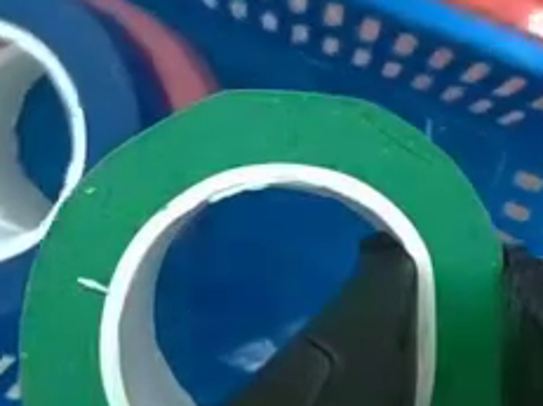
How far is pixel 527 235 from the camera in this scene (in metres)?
0.168

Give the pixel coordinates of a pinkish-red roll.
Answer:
(172, 66)

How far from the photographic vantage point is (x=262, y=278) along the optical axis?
7.86 inches

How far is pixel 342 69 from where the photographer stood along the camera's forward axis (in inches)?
7.50

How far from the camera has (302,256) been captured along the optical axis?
0.649 ft

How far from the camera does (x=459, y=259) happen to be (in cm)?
9.6

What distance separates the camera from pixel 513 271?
0.304 feet

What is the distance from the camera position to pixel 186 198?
9.9 centimetres

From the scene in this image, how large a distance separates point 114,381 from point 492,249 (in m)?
0.050

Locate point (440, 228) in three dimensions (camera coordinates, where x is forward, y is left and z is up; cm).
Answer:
(9.7, -2.2, -0.3)

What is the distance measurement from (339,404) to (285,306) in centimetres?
13.6

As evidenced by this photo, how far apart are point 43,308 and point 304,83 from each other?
113mm

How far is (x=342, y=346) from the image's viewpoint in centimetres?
7.5

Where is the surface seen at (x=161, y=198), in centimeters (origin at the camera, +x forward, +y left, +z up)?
(10.0, 1.3, 0.1)

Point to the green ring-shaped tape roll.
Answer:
[262,278]
